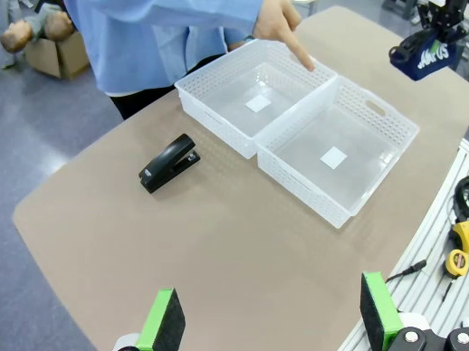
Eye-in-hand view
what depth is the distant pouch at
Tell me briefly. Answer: 54.8 centimetres from the camera.
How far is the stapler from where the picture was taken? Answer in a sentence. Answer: I'd estimate 56.1 centimetres.
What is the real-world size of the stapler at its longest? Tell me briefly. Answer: About 11.5 centimetres.
